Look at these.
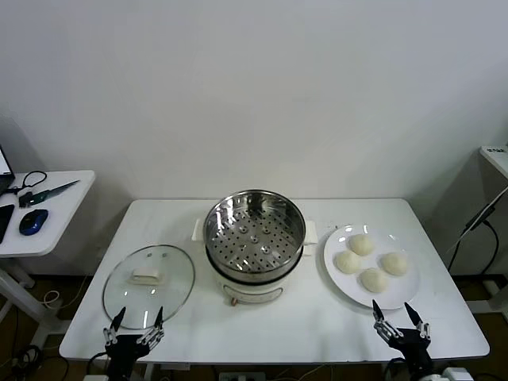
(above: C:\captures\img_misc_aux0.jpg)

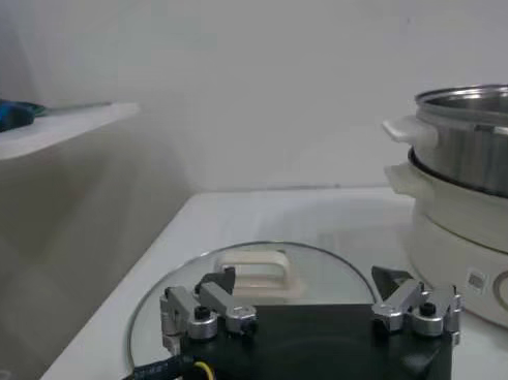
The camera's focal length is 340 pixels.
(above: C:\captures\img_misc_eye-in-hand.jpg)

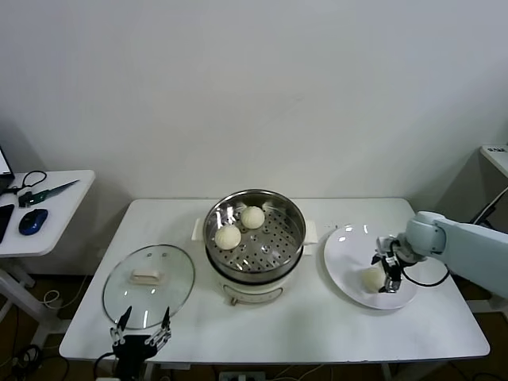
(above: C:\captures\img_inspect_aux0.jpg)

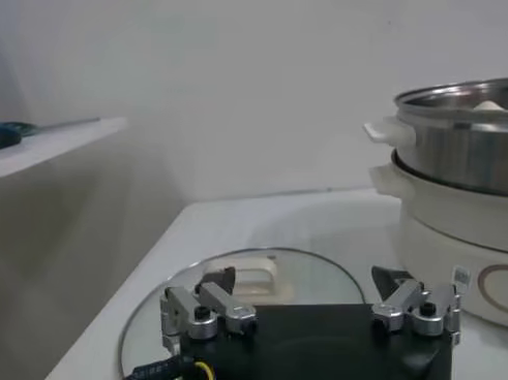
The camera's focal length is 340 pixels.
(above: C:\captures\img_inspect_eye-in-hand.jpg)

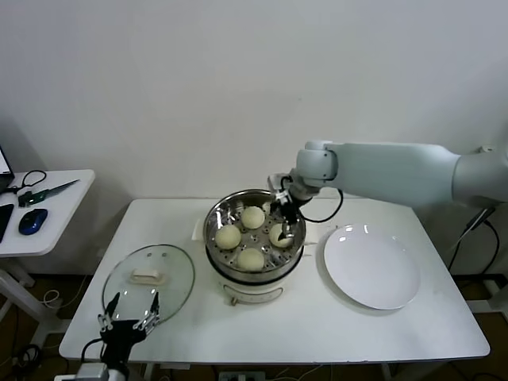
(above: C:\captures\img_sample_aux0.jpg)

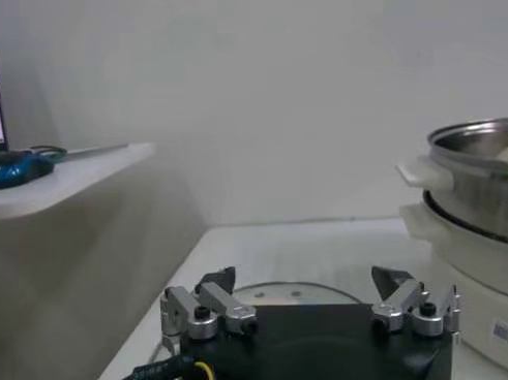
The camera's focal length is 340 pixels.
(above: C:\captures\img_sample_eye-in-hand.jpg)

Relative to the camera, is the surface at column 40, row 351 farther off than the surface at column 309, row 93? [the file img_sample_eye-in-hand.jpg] yep
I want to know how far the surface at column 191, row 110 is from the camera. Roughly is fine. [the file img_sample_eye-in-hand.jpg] 705 millimeters
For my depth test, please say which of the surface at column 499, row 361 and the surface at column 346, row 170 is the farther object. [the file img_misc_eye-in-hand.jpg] the surface at column 346, row 170
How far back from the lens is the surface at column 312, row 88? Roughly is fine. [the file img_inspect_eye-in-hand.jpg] 669 millimeters
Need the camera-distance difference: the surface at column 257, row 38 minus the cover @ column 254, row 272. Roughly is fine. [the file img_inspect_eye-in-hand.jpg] 258 millimeters
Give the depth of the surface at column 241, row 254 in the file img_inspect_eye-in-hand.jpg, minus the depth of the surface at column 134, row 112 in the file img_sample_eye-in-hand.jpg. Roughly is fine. -190 millimeters
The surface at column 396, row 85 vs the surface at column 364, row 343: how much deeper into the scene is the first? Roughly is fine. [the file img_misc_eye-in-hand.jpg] 506 millimeters
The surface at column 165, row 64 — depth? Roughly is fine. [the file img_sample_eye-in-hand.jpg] 684 millimeters
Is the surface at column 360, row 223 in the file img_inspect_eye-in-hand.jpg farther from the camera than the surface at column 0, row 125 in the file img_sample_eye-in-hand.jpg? nope
